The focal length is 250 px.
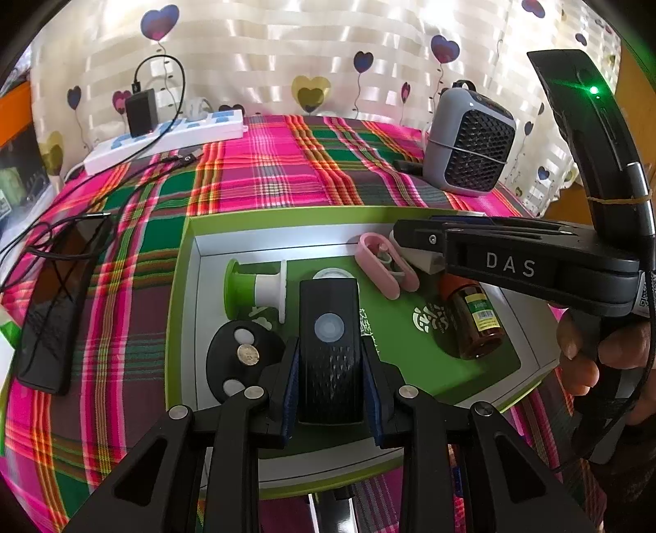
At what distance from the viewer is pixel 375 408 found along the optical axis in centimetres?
7.2

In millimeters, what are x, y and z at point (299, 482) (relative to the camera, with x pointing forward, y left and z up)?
(85, 13, -91)

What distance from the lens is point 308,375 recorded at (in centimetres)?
9.8

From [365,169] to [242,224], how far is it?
18.3 cm

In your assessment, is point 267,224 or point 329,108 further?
point 329,108

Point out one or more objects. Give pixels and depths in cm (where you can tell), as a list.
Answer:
- plaid tablecloth (267, 172): 23.4 cm
- green tray (180, 287): 11.2 cm
- pink clip (377, 267): 15.5 cm
- white round cap (334, 273)
- green-and-white spool (254, 291): 12.1 cm
- black oval fob (242, 361): 9.8 cm

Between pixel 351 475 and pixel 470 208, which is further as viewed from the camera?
pixel 470 208

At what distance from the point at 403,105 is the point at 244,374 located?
0.530m

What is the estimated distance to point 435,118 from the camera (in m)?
0.216

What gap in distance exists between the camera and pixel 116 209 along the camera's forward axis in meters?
0.179

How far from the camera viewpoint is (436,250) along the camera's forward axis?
0.129 metres

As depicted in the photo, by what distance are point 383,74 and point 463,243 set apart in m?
0.443

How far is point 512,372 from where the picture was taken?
0.445 ft

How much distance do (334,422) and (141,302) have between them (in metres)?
0.136

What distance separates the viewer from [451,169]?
0.238m

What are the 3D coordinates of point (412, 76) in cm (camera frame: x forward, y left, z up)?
(35.2, -16.4, 39.1)

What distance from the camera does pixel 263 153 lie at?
0.871 ft

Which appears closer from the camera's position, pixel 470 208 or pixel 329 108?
pixel 470 208
